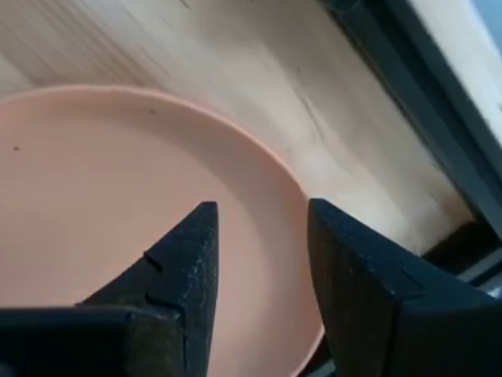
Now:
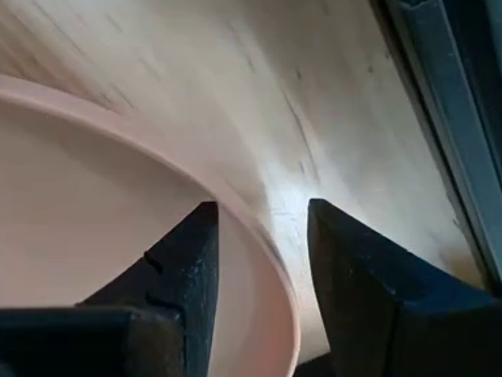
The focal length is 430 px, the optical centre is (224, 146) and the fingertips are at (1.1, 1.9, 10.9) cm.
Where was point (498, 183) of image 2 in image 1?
[448, 130]
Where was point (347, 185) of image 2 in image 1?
[346, 144]
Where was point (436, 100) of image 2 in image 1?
[385, 72]
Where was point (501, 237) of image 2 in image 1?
[470, 177]
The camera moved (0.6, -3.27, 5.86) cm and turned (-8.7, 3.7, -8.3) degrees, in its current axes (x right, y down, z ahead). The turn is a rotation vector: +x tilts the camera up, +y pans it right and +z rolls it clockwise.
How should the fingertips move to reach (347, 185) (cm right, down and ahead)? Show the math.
Same point in image 1: (346, 144)
Lens distortion: small
With the camera's turn undone = (346, 144) rotated by (8.7, -3.7, 8.3) degrees = (321, 95)
Disparity in y = 95 - 185 = -90 px
Pixels from centre = 95 - 146 = -51 px
Depth = (focal length * move down - pixels from centre * move ahead) / disparity = (430 * (-3.27) - (-51) * 5.86) / (-90) = (-1406.1 - (-298.86)) / (-90) = -1107.24 / (-90) = 12.3 cm
Right of the camera = (x - centre x) * depth / focal length = (347 - 224) * 12.3 / 430 = 3.5 cm
Down from the camera = (y - centre y) * depth / focal length = (185 - 146) * 12.3 / 430 = 1.1 cm
From the fingertips = (right, down, depth) - fingertips = (3.5, 1.1, 12.3) - (1.1, 1.9, 10.9) = (2.4, -0.8, 1.4) cm
Between the fingers? no
